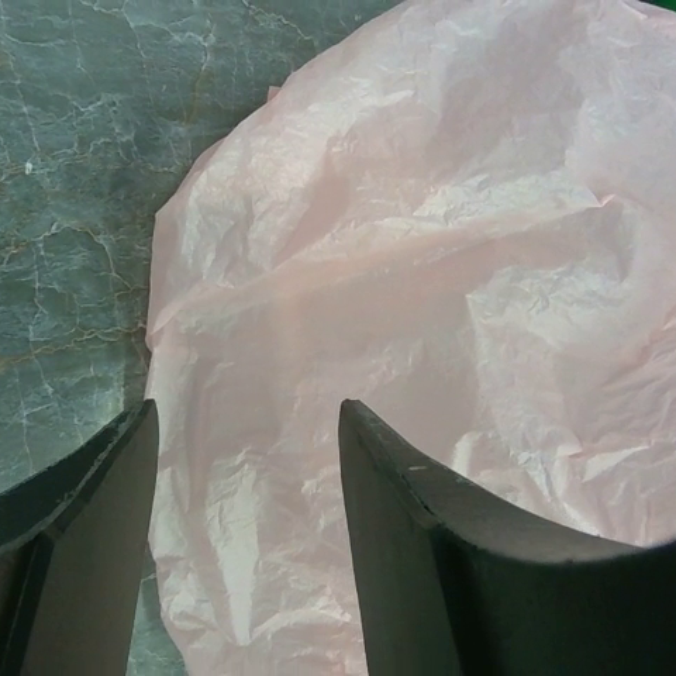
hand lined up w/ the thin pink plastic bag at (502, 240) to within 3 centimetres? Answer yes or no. No.
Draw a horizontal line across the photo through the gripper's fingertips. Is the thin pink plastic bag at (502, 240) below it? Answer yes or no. No.
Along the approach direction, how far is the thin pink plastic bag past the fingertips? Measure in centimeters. 6.5 centimetres.
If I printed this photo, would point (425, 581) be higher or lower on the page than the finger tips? Lower.
